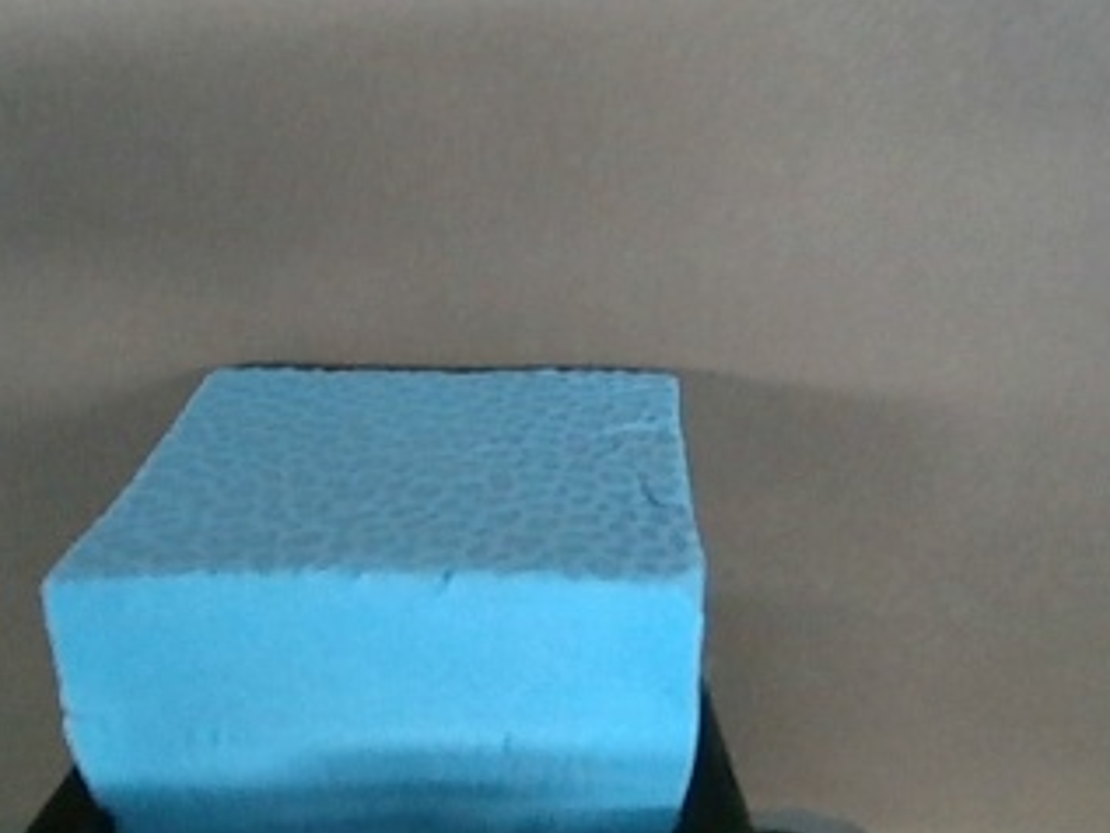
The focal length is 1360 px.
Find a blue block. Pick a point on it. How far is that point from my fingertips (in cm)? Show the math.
Where the fingertips would meet: pixel (416, 747), depth ~ 16.4 cm
Blue block: pixel (376, 631), depth ~ 12.2 cm
Forward = object depth - fingertip depth = 12.2 - 16.4 = -4.2 cm
Right of the fingertips ~ -0.1 cm
Down from the fingertips ~ -2.6 cm
Total distance = sqrt(forward**2 + right**2 + down**2) = sqrt((-4.2)**2 + (-0.1)**2 + (-2.6)**2) = 4.9 cm
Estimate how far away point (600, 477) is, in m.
0.141
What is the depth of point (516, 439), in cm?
15.0
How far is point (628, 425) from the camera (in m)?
0.154
